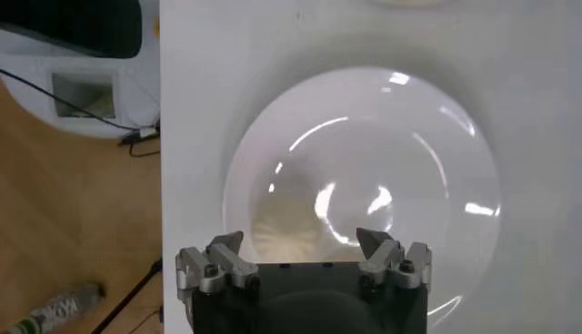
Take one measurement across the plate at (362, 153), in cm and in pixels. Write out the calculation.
Actual size: about 31.1 cm
Edges: (244, 136), (498, 228)
Apparent size = sqrt((498 - 244)^2 + (228 - 136)^2) = 270 px
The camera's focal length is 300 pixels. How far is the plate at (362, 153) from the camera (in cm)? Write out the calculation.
Distance = focal length * actual size / apparent size = 300 * 31.1 / 270 = 34.6 cm
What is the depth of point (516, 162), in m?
0.363
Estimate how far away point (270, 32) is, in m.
0.346
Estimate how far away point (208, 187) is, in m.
0.354
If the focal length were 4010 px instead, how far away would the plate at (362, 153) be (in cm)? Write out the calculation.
Distance = focal length * actual size / apparent size = 4010 * 31.1 / 270 = 461.9 cm
